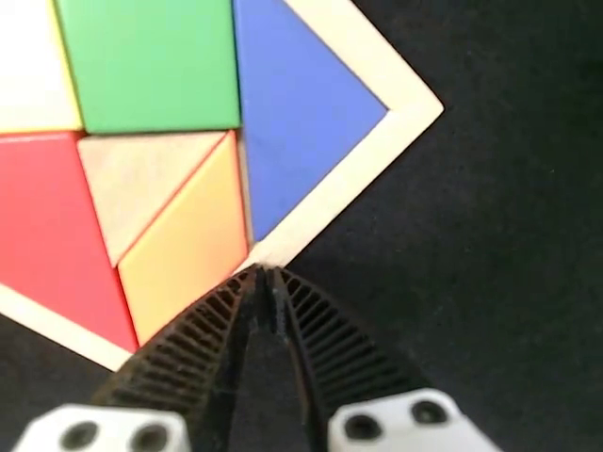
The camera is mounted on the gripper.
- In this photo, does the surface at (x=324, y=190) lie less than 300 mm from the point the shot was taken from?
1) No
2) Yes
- 2
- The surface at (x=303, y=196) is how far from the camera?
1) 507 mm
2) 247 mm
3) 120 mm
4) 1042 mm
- 3
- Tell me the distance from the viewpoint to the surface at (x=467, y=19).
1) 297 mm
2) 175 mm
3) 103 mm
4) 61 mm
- 3
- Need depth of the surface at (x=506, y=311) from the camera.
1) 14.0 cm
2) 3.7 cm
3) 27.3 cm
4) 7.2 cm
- 1
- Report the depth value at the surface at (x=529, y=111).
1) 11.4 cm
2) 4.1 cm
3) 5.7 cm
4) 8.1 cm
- 1
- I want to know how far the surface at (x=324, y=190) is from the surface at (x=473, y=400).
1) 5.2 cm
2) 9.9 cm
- 2
